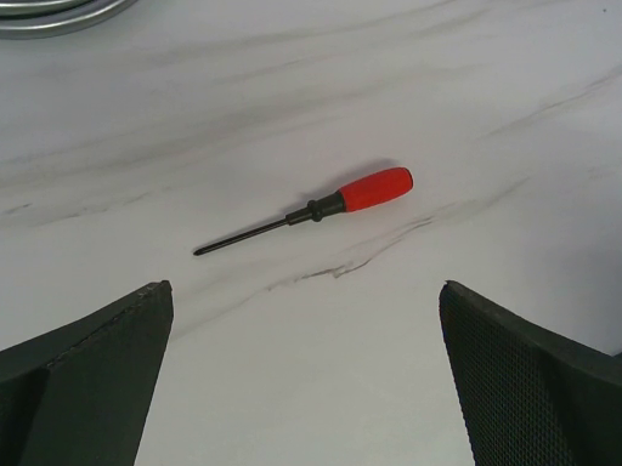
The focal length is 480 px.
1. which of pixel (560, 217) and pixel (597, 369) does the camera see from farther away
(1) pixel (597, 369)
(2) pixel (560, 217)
2
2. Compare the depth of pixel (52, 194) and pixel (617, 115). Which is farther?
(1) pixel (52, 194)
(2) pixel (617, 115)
2
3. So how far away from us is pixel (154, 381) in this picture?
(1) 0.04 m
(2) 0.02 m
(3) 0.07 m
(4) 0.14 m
4
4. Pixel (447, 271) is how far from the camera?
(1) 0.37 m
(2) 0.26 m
1
